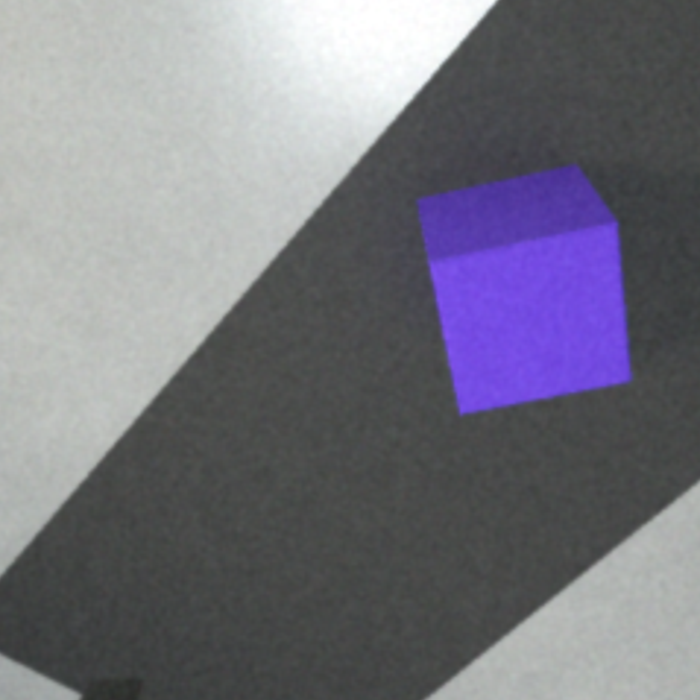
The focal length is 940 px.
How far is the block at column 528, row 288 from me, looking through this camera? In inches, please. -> I'd estimate 12.1 in.
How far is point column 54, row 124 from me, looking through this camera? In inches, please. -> I'd estimate 13.4 in.
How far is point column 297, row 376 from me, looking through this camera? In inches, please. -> I'd estimate 15.4 in.
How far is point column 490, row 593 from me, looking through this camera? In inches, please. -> I'd estimate 17.8 in.
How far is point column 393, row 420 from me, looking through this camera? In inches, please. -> I'd estimate 15.9 in.
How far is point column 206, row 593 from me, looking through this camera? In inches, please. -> I'd estimate 17.7 in.
